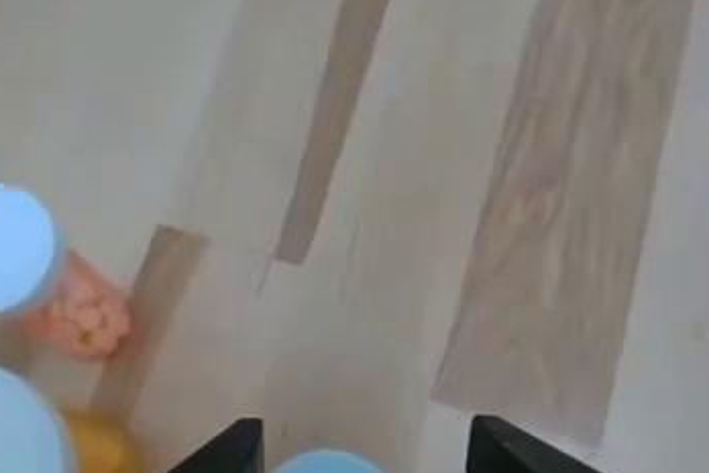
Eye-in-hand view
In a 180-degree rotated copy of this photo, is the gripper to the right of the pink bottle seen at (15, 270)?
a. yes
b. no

b

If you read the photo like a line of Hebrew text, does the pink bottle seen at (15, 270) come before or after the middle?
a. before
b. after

b

